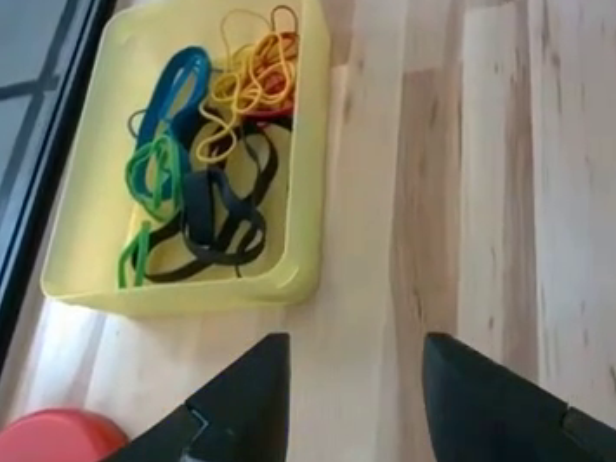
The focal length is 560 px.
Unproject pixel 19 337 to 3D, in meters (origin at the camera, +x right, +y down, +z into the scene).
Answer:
(-0.240, 0.089, 0.464)

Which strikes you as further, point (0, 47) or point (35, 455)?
point (0, 47)

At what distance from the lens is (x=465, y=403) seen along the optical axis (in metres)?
0.08

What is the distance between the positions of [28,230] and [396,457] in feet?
1.19

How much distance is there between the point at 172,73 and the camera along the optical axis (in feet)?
1.65

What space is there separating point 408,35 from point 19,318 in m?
0.39

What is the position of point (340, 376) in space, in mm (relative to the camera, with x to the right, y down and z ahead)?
(21, 91, 347)

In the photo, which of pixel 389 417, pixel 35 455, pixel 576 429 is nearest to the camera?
pixel 576 429

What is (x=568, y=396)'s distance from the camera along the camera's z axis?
292 mm

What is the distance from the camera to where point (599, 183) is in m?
0.33

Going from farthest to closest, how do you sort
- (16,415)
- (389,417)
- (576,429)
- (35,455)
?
(16,415), (35,455), (389,417), (576,429)

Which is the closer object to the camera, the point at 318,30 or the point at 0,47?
the point at 318,30

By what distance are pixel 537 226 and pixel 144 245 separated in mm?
277

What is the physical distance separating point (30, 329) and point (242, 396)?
1.483ft

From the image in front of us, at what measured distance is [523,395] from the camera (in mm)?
77

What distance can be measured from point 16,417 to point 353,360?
10.93 inches

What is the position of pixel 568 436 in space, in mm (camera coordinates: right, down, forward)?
(31, 24, 64)

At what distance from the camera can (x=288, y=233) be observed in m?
0.33

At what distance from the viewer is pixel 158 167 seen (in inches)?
18.02

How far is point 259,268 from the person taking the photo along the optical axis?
397 millimetres

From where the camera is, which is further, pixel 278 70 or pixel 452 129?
pixel 278 70

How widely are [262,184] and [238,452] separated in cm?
36.2

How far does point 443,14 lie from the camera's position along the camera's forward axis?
0.43 meters
